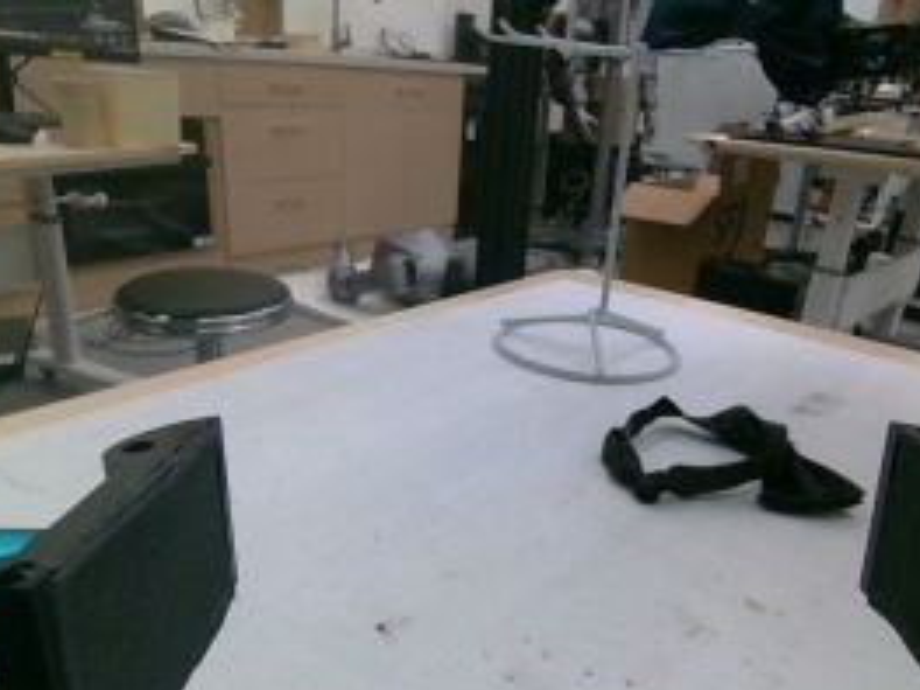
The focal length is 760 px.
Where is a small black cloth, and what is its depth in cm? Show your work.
Position in the image: (802, 488)
Endpoints: (603, 446), (819, 462)
Size in the image = sqrt((819 - 603)**2 + (462 - 446)**2) = 217 px
Actual size ~ 11.0 cm
Depth = focal length * actual size / size in the image = 760 * 11.0 / 217 = 38.5 cm
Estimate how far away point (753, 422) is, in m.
0.423
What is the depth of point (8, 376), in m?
1.997
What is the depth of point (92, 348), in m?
2.161
